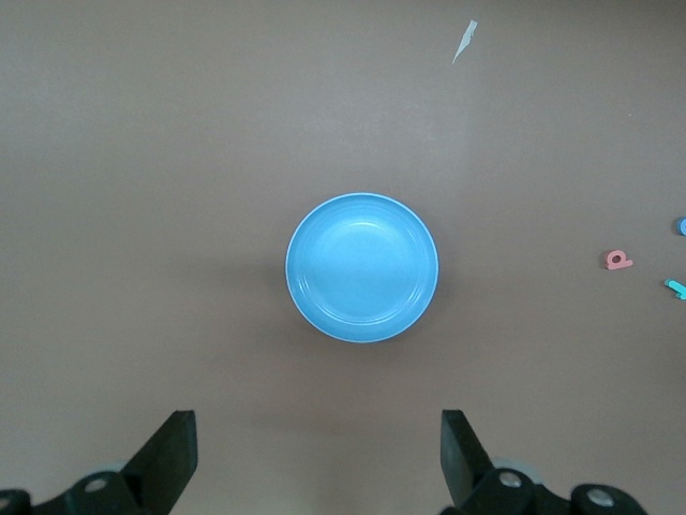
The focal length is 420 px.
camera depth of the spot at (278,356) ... 58.8 centimeters
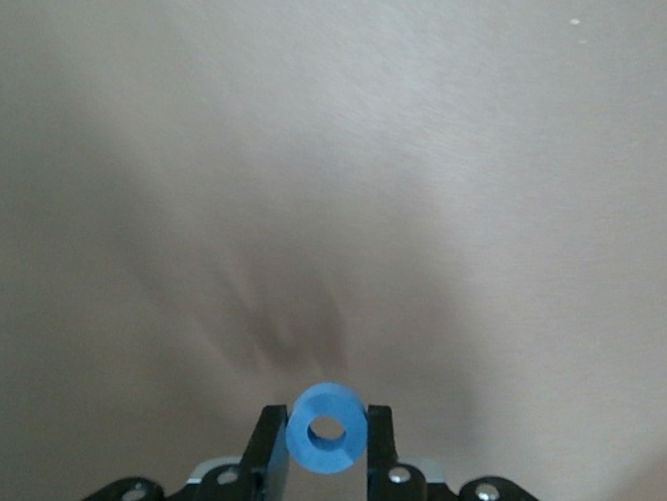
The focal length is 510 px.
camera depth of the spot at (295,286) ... 18.3 centimeters
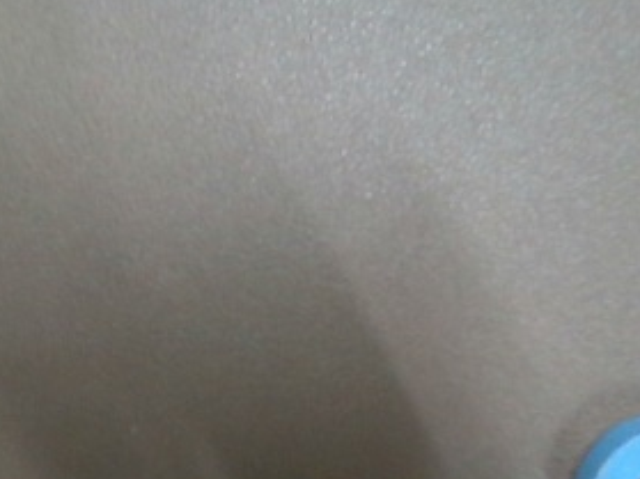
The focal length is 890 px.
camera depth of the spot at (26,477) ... 14.1 centimeters
